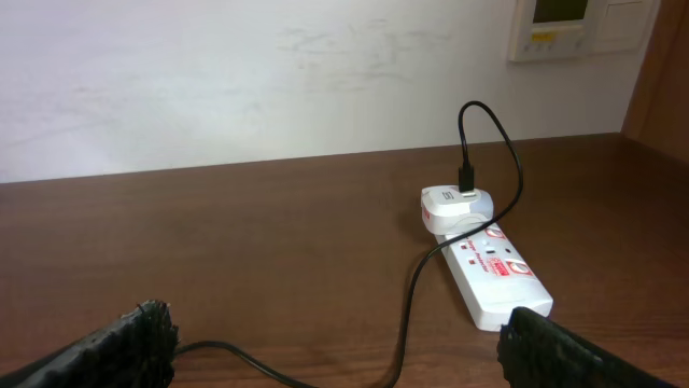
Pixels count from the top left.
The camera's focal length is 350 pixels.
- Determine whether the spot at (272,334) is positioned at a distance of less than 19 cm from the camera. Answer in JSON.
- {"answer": false}
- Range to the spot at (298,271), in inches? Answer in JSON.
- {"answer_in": 14.4}
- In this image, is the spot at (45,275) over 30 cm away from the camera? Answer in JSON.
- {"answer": true}
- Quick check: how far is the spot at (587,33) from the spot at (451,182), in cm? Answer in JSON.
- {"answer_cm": 32.6}
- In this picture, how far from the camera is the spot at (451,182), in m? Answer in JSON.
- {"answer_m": 0.515}
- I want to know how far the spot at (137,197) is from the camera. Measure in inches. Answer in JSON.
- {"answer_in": 21.0}
